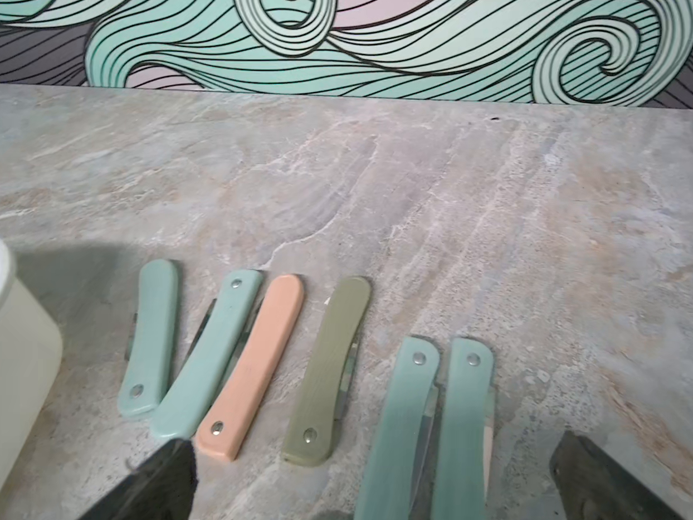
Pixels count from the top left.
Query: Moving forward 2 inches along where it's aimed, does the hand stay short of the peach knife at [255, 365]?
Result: yes
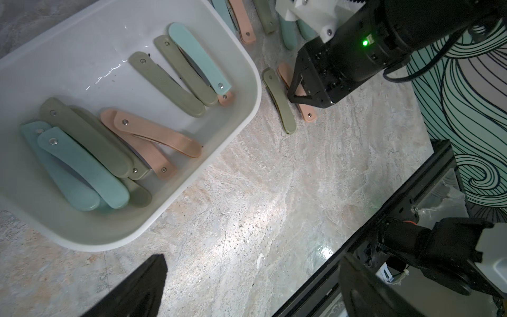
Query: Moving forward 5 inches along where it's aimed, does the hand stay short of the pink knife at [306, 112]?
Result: yes
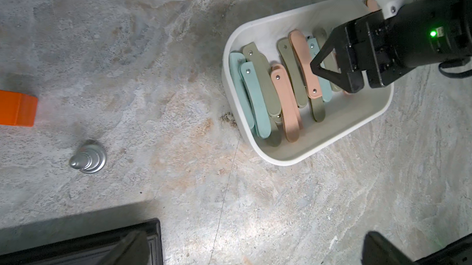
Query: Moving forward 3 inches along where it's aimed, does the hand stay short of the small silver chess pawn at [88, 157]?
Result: yes
